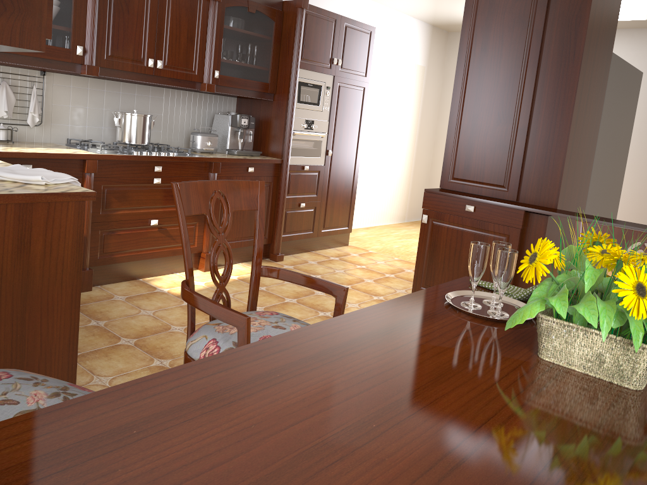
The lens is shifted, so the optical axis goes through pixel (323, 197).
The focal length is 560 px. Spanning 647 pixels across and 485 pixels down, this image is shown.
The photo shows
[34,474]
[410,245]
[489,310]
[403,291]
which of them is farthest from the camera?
[410,245]

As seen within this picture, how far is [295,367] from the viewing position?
865 millimetres

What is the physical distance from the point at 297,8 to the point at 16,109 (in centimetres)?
205

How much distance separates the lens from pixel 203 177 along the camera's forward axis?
12.6 feet

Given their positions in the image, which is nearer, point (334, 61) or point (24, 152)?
point (24, 152)

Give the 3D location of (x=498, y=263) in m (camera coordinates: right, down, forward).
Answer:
(0.38, 0.14, 1.21)

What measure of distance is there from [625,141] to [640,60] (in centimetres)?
227

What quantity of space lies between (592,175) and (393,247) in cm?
230

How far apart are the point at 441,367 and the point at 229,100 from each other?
399 centimetres

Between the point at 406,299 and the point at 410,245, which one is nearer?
the point at 406,299

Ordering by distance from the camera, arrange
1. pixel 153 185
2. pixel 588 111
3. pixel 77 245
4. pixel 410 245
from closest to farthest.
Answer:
pixel 77 245, pixel 588 111, pixel 153 185, pixel 410 245

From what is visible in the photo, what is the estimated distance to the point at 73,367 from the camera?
198cm

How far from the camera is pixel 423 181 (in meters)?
7.31

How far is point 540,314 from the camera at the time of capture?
99 centimetres

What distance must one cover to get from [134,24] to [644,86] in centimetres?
505

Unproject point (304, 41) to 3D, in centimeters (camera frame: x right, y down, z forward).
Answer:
(-15, -122, 437)

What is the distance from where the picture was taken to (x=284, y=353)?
0.91 meters

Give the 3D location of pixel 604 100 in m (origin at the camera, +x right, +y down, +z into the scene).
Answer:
(1.74, -0.61, 3.47)

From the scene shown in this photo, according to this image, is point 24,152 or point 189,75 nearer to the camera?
point 24,152

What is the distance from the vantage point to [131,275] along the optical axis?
11.7 feet

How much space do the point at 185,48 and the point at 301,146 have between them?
127 cm

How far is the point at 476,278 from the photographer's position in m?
1.25

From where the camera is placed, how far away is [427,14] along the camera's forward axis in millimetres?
6216
